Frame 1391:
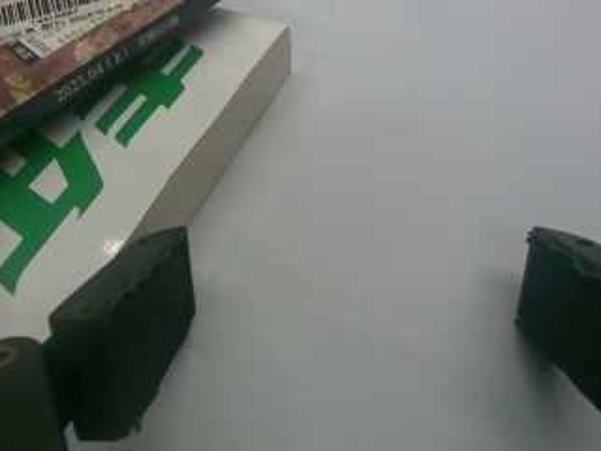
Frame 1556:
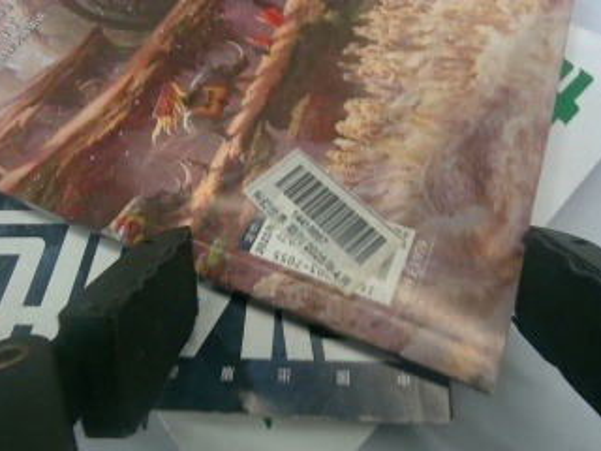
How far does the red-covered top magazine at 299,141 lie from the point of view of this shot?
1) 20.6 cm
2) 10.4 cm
2
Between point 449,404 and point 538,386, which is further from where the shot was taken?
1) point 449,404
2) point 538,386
2
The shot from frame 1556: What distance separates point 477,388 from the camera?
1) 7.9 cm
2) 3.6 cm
1
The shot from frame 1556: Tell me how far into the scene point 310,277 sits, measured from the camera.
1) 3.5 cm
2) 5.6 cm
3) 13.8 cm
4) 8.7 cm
4
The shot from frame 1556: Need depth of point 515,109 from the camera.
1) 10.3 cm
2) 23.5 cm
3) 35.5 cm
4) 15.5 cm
1
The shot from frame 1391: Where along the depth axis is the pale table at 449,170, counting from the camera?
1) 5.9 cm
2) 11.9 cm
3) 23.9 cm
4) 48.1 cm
2
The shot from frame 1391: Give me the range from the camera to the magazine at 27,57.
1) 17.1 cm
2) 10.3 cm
2
